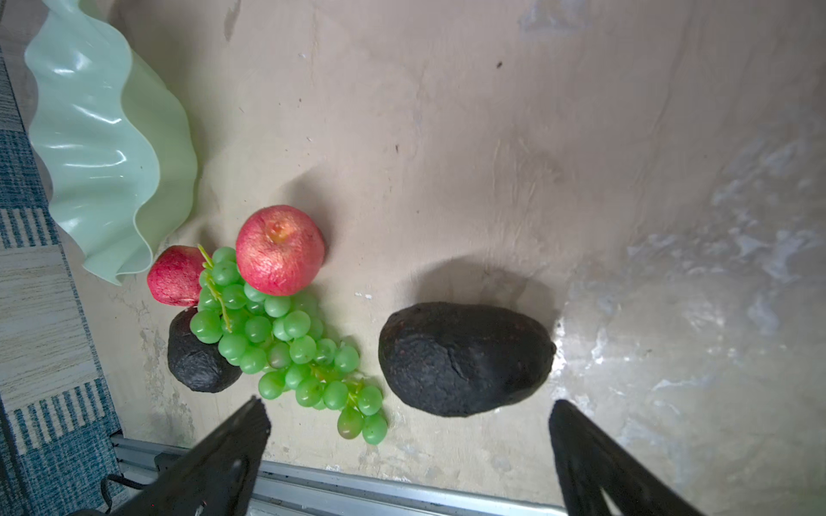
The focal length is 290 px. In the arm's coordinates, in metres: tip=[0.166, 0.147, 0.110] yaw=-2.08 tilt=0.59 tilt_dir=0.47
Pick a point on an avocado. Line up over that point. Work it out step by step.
Avocado: pixel (466, 359)
Spot straight below the gripper: (454, 356)
Error right in the image ≈ 0.005 m
Error up in the image ≈ -0.001 m
Image right, in the arm's axes = (cos(yaw), sin(yaw)) = (cos(-2.08), sin(-2.08)) = (-0.487, -0.873)
Image up, in the arm's axes = (-sin(yaw), cos(yaw)) = (0.873, -0.487)
Move = error right × image right + error up × image up = 0.005 × (-0.487, -0.873) + (-0.001) × (0.873, -0.487) = (-0.003, -0.004) m
New position = tip + move = (0.166, 0.147) + (-0.003, -0.004) = (0.163, 0.143) m
Length of the move = √((-0.003)² + (-0.004)²) = 0.005 m
Already lined up (within 0.02 m)? 0.005 < 0.02, so yes
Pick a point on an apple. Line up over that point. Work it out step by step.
Apple: pixel (279, 244)
Spot straight below the gripper: (454, 356)
Error right in the image ≈ -0.114 m
Error up in the image ≈ 0.043 m
Image right, in the arm's axes = (cos(yaw), sin(yaw)) = (cos(-2.08), sin(-2.08)) = (-0.487, -0.873)
Image up, in the arm's axes = (-sin(yaw), cos(yaw)) = (0.873, -0.487)
Move = error right × image right + error up × image up = -0.114 × (-0.487, -0.873) + 0.043 × (0.873, -0.487) = (0.093, 0.079) m
New position = tip + move = (0.166, 0.147) + (0.093, 0.079) = (0.259, 0.226) m
Length of the move = √(0.093² + 0.079²) = 0.122 m
Already lined up (within 0.02 m)? 0.122 ≥ 0.02, so no
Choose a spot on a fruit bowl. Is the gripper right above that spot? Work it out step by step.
Fruit bowl: pixel (110, 138)
Spot straight below the gripper: (454, 356)
Error right in the image ≈ -0.405 m
Error up in the image ≈ 0.133 m
Image right, in the arm's axes = (cos(yaw), sin(yaw)) = (cos(-2.08), sin(-2.08)) = (-0.487, -0.873)
Image up, in the arm's axes = (-sin(yaw), cos(yaw)) = (0.873, -0.487)
Move = error right × image right + error up × image up = -0.405 × (-0.487, -0.873) + 0.133 × (0.873, -0.487) = (0.313, 0.289) m
New position = tip + move = (0.166, 0.147) + (0.313, 0.289) = (0.479, 0.436) m
Length of the move = √(0.313² + 0.289²) = 0.426 m
Lined up (within 0.02 m)? 0.426 ≥ 0.02, so no
